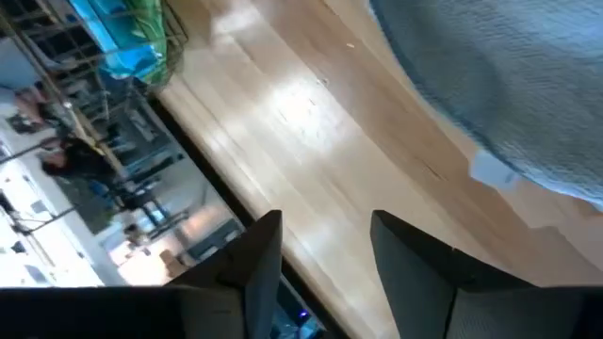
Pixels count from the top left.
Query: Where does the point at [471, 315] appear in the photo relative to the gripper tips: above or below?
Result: below
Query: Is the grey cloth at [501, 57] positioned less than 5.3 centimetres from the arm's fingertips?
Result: no
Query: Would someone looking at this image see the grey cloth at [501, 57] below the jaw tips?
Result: no
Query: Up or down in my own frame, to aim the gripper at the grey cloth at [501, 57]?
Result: up
